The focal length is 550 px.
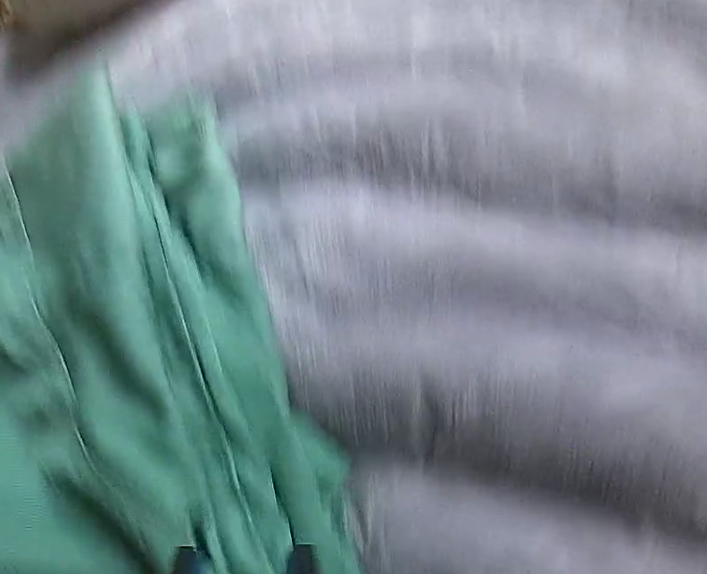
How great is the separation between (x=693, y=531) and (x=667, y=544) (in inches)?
0.42

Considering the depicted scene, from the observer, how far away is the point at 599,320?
0.625ft

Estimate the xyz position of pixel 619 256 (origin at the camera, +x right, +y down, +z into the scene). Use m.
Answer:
(0.105, -0.018, 0.199)

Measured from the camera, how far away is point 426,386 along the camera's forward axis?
0.195m

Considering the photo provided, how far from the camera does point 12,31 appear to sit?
21.04 inches

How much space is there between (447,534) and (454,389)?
5.1 cm

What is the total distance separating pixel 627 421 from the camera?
0.172 m

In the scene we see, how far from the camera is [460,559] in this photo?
0.168m

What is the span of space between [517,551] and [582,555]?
0.024m

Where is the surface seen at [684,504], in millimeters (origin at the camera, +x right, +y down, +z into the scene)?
(118, 63, 152)

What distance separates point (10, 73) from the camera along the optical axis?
45.9 cm

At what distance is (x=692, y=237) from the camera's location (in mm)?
193

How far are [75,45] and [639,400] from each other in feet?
1.657

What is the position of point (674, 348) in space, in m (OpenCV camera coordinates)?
(0.120, 0.014, 0.177)

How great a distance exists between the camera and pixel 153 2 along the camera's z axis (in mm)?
416

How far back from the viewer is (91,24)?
43.5cm
